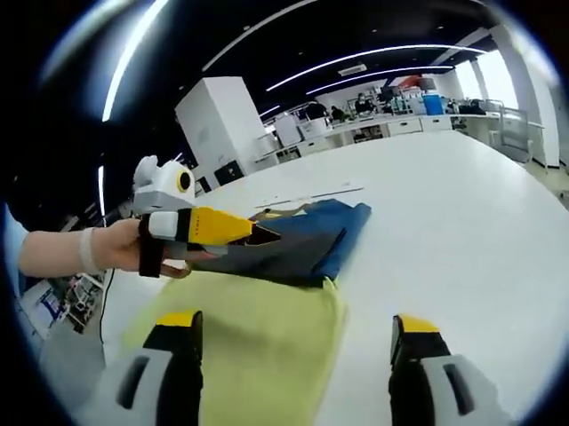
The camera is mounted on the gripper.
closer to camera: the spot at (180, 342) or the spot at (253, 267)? Looks like the spot at (180, 342).
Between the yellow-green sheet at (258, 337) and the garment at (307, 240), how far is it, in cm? ~14.5 cm
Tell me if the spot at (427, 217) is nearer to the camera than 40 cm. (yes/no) yes
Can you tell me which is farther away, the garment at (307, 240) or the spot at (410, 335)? The garment at (307, 240) is further.
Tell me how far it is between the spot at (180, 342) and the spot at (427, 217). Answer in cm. It's about 27.8 cm.
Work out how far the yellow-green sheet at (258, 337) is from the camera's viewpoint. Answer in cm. About 15.3 cm.
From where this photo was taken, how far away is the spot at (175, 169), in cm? It's about 18.2 cm away.
